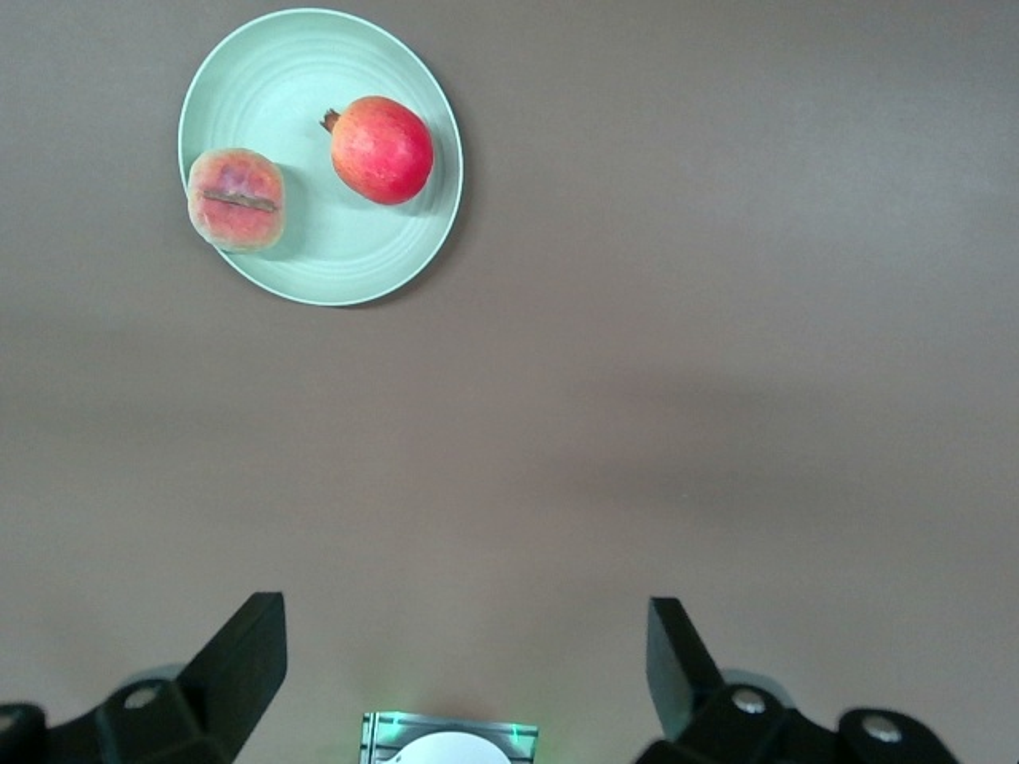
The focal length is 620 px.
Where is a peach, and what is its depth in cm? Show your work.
Position in the image: (234, 187)
Edge pixels: (236, 148), (236, 252)
Apparent size = 252 - 148 = 104 px
True size: about 7.6 cm
Distance = focal length * true size / apparent size = 620 * 7.6 / 104 = 45.3 cm
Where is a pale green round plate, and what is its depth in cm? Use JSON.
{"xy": [260, 96], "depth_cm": 49.6}
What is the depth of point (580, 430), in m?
0.591
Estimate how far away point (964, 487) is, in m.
0.622
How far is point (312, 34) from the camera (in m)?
0.480
